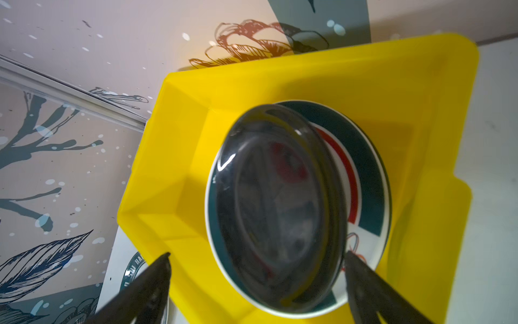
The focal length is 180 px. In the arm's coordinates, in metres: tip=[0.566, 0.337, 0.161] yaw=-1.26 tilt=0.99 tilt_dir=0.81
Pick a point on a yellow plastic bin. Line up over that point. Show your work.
Yellow plastic bin: at (398, 85)
Where the gripper would land: (291, 254)
Error right in the picture ≈ 0.085 m
Error up in the picture ≈ 0.109 m
Picture right, in the arm's axes = (cos(yaw), sin(yaw)) = (cos(-1.26), sin(-1.26)) = (0.306, -0.952)
Picture up, in the arm's axes = (-sin(yaw), cos(yaw)) = (0.952, 0.306)
Move = error right · picture right + error up · picture up = 0.085 · (0.306, -0.952) + 0.109 · (0.952, 0.306) = (0.130, -0.048) m
Target = tip + move = (0.566, 0.337) + (0.130, -0.048) = (0.696, 0.289) m
Distance to move = √(0.130² + (-0.048)²) = 0.139 m
Already lined up (within 0.02 m)? 0.139 ≥ 0.02, so no
